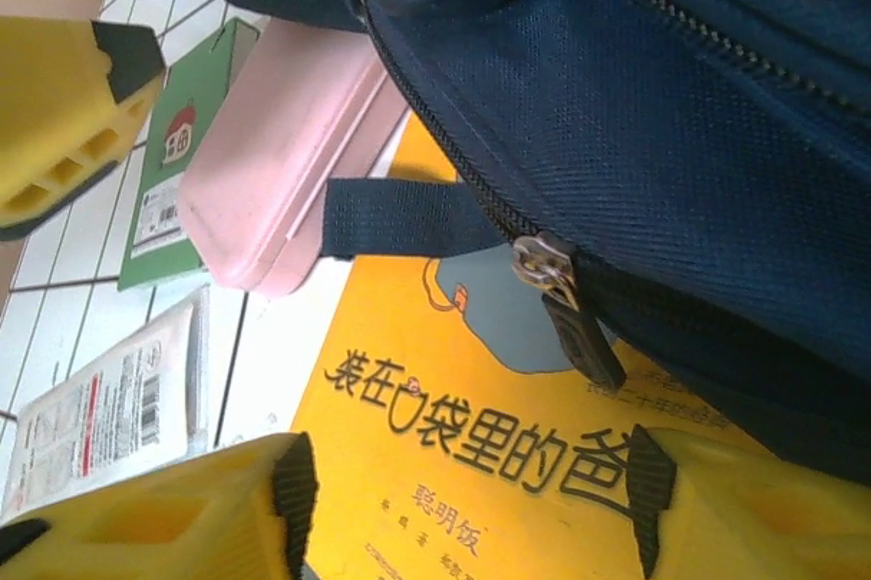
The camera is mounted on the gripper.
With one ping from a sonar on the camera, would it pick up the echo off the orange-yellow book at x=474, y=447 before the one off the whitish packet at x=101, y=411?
yes

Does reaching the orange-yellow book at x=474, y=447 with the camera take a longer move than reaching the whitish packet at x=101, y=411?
no

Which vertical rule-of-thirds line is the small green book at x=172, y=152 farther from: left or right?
right

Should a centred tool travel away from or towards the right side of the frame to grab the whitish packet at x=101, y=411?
away from

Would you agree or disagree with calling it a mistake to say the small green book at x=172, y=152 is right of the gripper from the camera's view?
agree

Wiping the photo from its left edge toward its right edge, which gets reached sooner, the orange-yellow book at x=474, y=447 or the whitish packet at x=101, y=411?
the whitish packet

